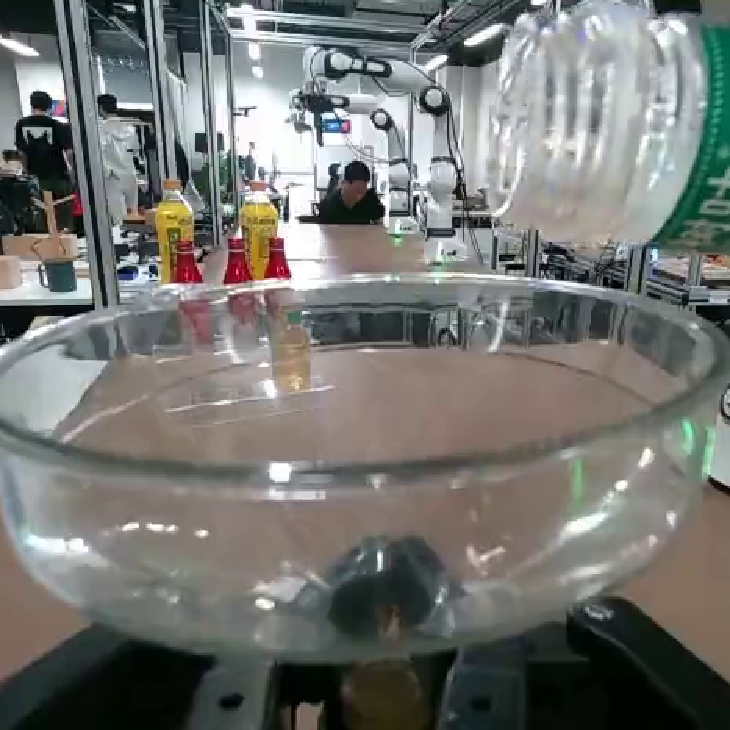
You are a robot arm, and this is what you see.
Is the drink at 682,135 found on the right side of the jaws from the camera's view? Yes
How far is the drink at 682,135 from the tool's pointing line, up or down, in the wrist camera image? Measure in centimeters. Up 11.1cm
How far in front of the end effector tip, along its axis, is the drink at 682,135? Measure in centimeters. 2.4cm
